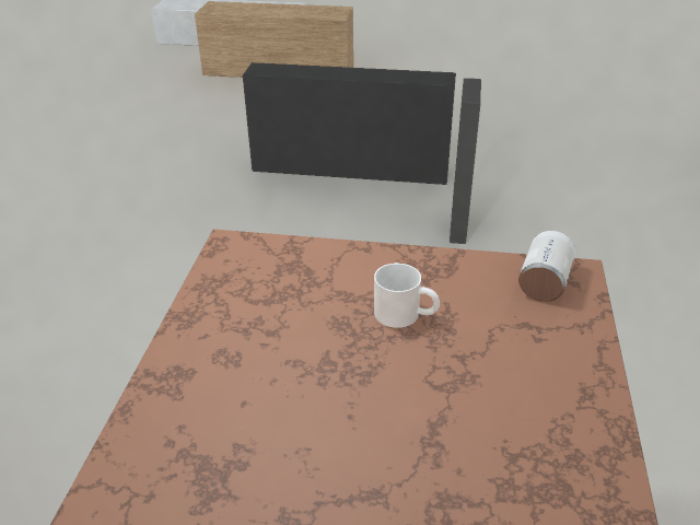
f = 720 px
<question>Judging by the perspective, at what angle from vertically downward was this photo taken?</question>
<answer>54 degrees</answer>
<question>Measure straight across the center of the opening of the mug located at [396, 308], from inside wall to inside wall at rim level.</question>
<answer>6.9 centimetres</answer>
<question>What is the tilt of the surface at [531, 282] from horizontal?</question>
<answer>90 degrees</answer>
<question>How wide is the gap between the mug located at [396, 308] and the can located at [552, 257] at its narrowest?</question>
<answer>15.1 centimetres</answer>
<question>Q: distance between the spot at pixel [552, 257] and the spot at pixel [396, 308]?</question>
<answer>26.9 centimetres</answer>
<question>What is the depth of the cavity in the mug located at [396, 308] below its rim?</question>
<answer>7.0 centimetres</answer>
